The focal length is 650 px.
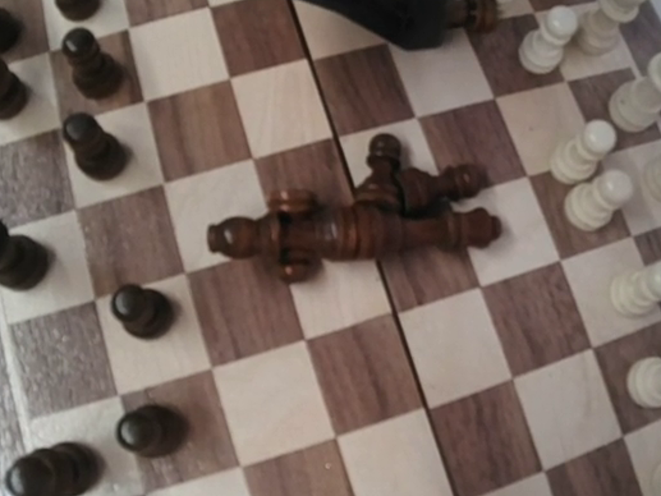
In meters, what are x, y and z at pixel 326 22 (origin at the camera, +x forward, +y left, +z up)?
(0.225, 0.002, 0.080)

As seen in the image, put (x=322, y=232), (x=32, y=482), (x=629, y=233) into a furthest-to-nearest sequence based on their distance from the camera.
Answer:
(x=629, y=233)
(x=322, y=232)
(x=32, y=482)

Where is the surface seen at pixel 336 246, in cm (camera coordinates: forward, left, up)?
(18.7, -0.2, 0.1)

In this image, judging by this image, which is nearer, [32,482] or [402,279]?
[32,482]

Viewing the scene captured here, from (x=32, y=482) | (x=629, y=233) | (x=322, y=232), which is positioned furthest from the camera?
(x=629, y=233)

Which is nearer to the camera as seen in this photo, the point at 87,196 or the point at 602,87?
the point at 87,196

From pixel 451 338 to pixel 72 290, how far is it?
12.0 cm

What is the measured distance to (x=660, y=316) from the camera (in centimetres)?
20.7

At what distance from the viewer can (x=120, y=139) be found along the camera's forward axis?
0.211 meters

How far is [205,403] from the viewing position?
0.192m

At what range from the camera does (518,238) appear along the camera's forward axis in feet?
0.689

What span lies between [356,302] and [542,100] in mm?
100

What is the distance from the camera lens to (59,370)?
7.54 inches

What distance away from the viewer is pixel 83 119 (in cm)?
18.3

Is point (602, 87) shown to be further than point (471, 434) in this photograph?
Yes

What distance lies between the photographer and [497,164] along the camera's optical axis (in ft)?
0.709

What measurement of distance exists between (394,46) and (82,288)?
5.26 inches

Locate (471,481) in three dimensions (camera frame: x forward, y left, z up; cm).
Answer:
(19.0, -4.3, -7.1)

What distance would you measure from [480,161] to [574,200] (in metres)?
0.034

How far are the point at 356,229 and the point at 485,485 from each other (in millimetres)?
87

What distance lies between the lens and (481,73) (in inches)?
8.84

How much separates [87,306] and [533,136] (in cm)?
15.9

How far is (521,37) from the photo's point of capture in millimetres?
230
